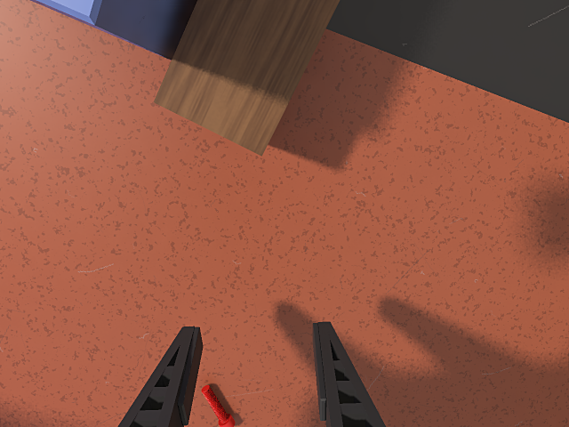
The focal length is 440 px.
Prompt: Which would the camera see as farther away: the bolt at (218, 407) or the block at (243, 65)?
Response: the bolt

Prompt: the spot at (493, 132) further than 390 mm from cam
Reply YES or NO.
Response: NO

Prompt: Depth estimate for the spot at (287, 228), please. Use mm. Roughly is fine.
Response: around 167 mm

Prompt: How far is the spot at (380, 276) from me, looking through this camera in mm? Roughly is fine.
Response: around 176 mm

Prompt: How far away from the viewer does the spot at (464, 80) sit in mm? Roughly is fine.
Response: around 161 mm

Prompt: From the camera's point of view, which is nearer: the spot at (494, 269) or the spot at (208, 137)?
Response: the spot at (208, 137)

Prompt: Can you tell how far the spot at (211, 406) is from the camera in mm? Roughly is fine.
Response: around 180 mm

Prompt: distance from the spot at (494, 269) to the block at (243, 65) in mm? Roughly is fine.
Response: around 134 mm

